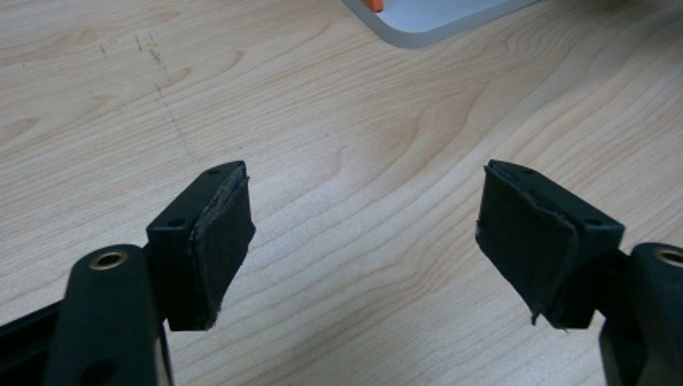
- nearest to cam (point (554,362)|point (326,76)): point (554,362)
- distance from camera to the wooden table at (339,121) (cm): 19.6
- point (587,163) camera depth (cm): 19.1
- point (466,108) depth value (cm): 20.7
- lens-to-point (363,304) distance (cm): 14.6
